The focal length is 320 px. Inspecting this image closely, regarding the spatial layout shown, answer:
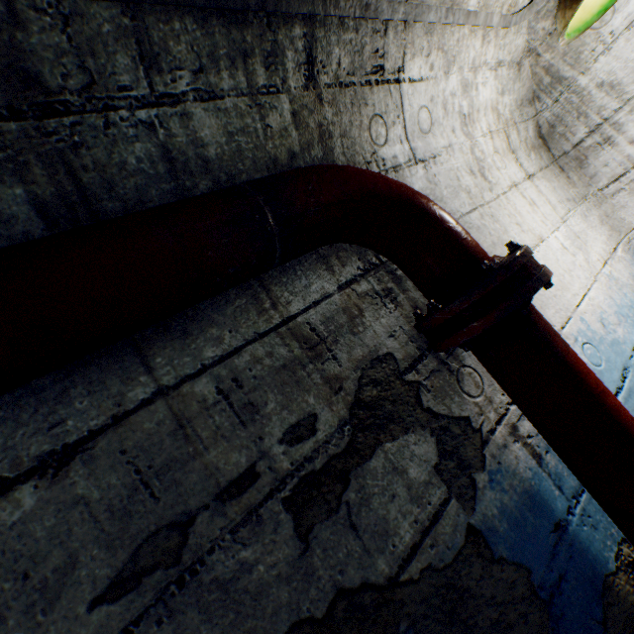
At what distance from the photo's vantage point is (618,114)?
6.42ft

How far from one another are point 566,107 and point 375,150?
1.75 m

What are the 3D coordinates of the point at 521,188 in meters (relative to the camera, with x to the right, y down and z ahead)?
(1.18, -0.74, 1.84)

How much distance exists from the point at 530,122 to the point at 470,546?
2.48 m

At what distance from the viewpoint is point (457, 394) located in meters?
1.05

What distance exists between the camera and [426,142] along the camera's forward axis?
4.77ft

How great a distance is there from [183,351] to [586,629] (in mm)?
1313

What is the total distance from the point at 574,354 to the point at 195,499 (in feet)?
3.38

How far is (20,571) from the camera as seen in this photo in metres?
0.55

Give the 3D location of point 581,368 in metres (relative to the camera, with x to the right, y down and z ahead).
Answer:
(0.71, 0.14, 0.85)

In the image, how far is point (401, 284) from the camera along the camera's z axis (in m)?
1.17

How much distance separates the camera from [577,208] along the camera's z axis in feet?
6.63

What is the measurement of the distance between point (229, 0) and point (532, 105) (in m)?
2.17

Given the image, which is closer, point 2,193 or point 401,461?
point 2,193

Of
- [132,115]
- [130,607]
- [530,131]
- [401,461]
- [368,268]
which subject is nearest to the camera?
[130,607]

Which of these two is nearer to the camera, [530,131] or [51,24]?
[51,24]

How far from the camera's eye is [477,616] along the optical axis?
78 centimetres

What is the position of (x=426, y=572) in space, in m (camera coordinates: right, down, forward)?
(0.27, 0.63, 0.78)

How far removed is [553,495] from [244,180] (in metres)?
1.38

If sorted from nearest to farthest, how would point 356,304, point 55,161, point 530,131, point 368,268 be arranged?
point 55,161 → point 356,304 → point 368,268 → point 530,131

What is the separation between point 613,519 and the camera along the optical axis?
886 millimetres

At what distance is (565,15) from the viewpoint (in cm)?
125

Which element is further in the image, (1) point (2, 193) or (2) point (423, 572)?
(2) point (423, 572)
